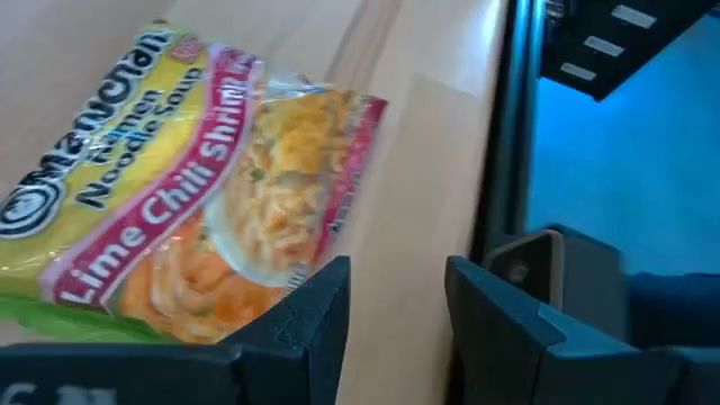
From the camera's viewpoint, the farther of the surface at (x=363, y=242) and the packet seen at (x=192, y=214) is the surface at (x=363, y=242).
The real-world distance between the surface at (x=248, y=336) and the packet seen at (x=192, y=214) is approximately 7.9 centimeters.
The camera depth at the surface at (x=311, y=19) is 22.5 centimeters.
The surface at (x=489, y=231) sits 18.8 centimeters from the camera.
The surface at (x=188, y=340) is at a depth of 11.8 centimeters.
The surface at (x=415, y=224) is at a depth of 18.4 centimeters.
